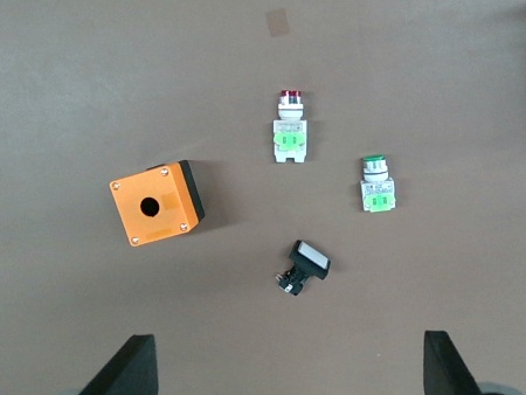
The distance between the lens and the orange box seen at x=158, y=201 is 49.2 centimetres.
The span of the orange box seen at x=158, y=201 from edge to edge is 8.6 centimetres.
